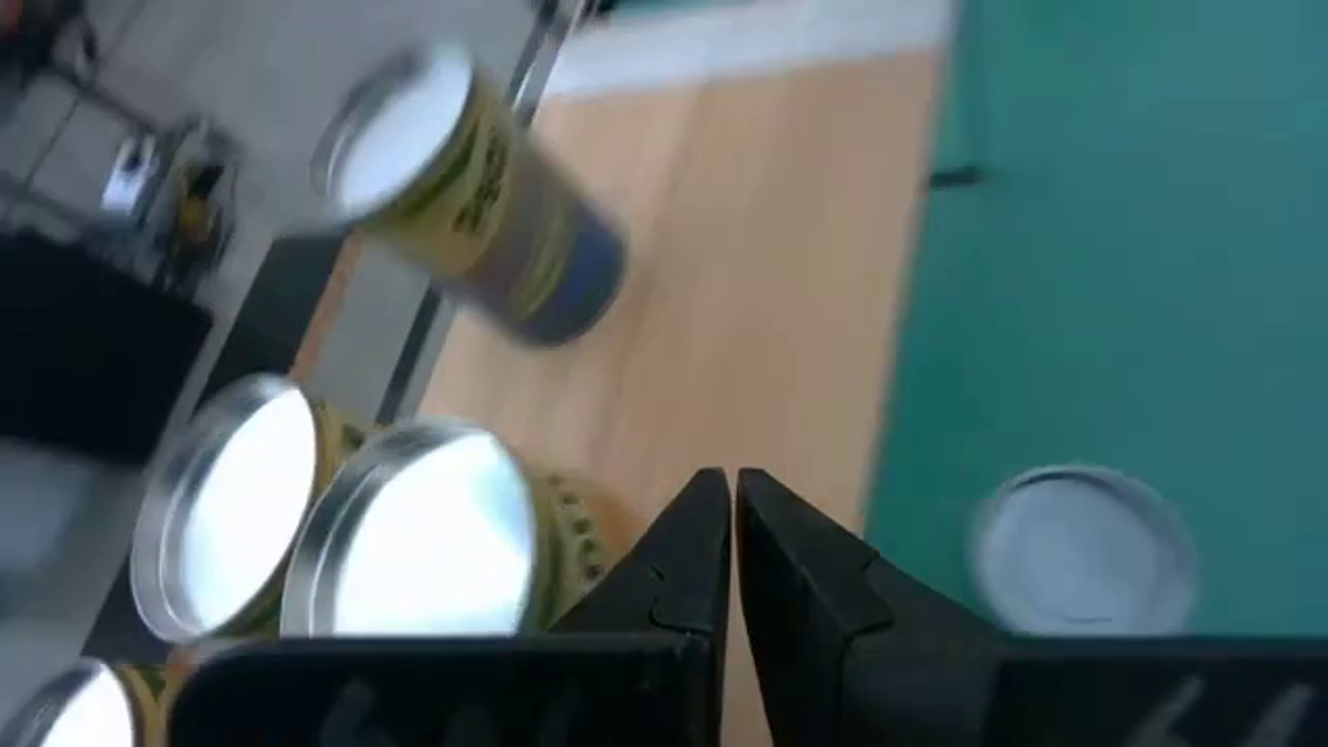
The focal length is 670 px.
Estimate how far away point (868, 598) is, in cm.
6.4
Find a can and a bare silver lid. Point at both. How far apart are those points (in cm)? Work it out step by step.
Can: at (436, 175), depth ≈ 19.5 cm
Bare silver lid: at (418, 548), depth ≈ 13.9 cm
Gap across the image ≈ 9.6 cm
Depth gap = 19.5 - 13.9 = 5.6 cm
Distance = sqrt(gap across the image^2 + depth gap^2) = sqrt(9.6^2 + 5.6^2) = 11.1 cm
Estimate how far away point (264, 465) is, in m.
0.173
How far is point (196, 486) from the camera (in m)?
0.183
